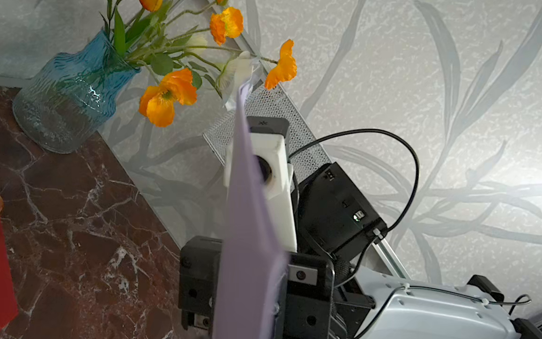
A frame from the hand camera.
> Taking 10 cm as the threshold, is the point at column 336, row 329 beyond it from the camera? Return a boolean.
True
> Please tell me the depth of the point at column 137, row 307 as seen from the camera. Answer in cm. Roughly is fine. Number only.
47
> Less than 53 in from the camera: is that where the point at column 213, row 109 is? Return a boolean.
True
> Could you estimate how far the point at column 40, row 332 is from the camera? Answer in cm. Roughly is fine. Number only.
32
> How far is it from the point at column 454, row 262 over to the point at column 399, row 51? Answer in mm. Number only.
455
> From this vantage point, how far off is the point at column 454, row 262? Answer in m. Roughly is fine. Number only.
0.79
